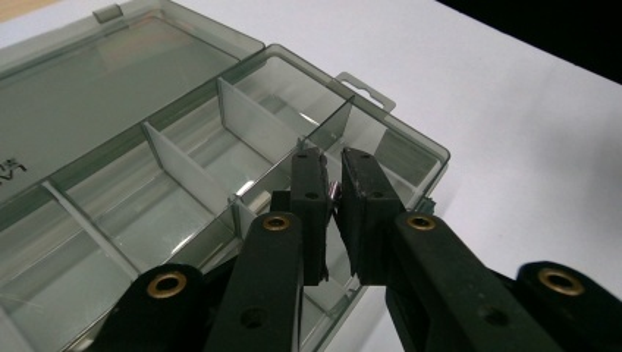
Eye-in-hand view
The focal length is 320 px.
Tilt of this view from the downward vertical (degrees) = 34 degrees
